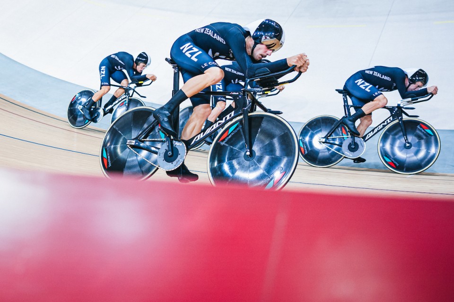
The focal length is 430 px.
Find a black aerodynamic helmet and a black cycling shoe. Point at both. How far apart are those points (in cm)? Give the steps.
Black aerodynamic helmet: at (266, 33), depth ~ 325.1 cm
Black cycling shoe: at (183, 174), depth ~ 339.7 cm
Difference across the image ~ 124.6 cm
Depth difference = 339.7 - 325.1 = 14.6 cm
Total distance = sqrt(difference across the image**2 + depth difference**2) = sqrt(124.6**2 + 14.6**2) = 125.5 cm
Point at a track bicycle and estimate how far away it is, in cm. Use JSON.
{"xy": [229, 150], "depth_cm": 328.1}
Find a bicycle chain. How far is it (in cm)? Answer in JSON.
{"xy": [146, 159], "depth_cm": 352.0}
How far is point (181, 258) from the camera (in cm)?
158.9
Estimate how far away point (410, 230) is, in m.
1.70
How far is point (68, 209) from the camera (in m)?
1.72
